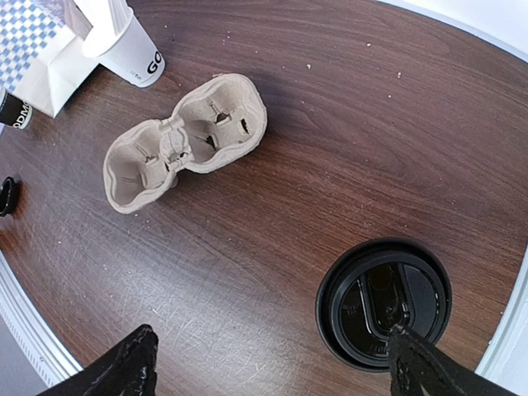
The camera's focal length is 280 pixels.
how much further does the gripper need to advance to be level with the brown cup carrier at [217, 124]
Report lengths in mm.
274 mm.

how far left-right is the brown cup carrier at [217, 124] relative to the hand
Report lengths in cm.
Left by 6.4 cm.

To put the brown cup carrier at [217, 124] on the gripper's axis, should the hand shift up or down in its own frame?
Up.

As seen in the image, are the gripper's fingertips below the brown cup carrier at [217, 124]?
Yes.

